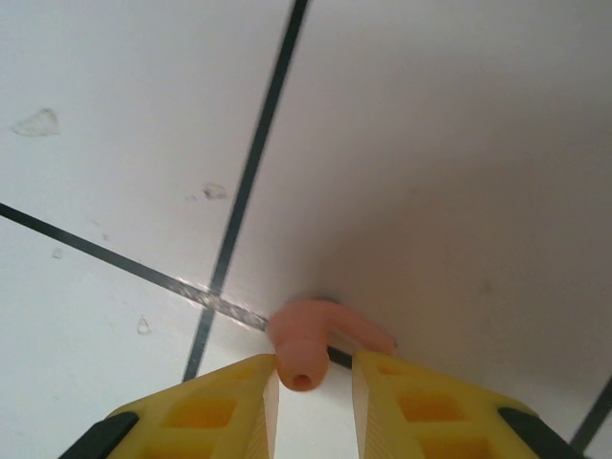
What's the distance from my viewpoint to point (603, 124), in inches?
Roughly 3.1 inches.
closer one? point (580, 222) / point (95, 135)
Point (580, 222), by the look of it.
So how far away from us is point (273, 116) in this picture, in inches?
Roughly 3.6 inches from the viewpoint.
Estimate depth: point (369, 61). (in inches)
About 3.4 inches.
